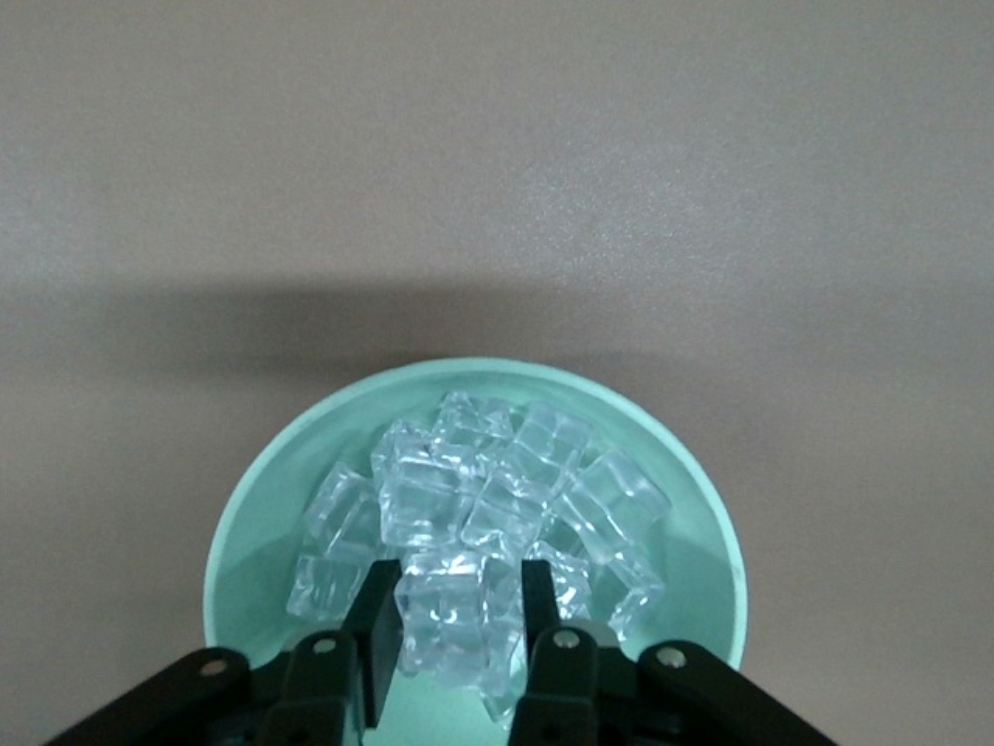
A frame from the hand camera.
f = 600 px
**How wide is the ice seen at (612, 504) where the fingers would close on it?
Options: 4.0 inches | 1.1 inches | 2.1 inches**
1.1 inches

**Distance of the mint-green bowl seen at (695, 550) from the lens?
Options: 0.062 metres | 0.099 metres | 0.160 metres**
0.160 metres

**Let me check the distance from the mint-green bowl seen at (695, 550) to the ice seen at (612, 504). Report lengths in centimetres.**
2.5 centimetres

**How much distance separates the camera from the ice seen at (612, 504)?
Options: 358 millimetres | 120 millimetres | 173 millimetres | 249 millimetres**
173 millimetres

